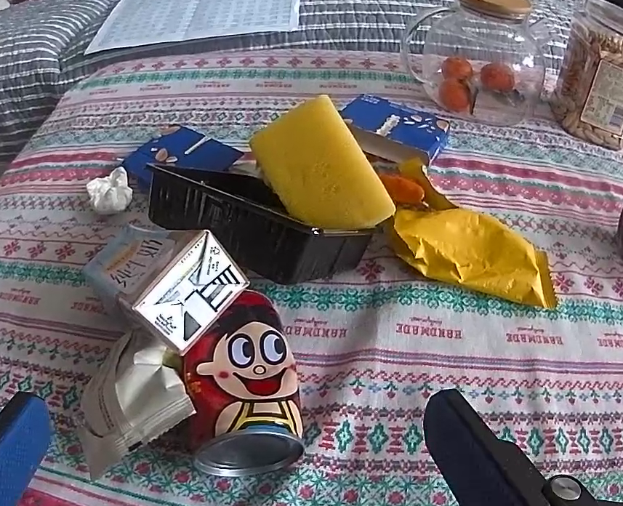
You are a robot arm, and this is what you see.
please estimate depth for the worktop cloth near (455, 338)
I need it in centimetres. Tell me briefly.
25.3 centimeters or so.
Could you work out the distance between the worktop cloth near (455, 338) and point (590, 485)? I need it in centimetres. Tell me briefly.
Straight line: 12.2 centimeters.
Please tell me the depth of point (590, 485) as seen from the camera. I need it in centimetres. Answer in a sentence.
It's about 18.6 centimeters away.
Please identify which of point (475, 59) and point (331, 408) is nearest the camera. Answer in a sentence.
I'd say point (331, 408).
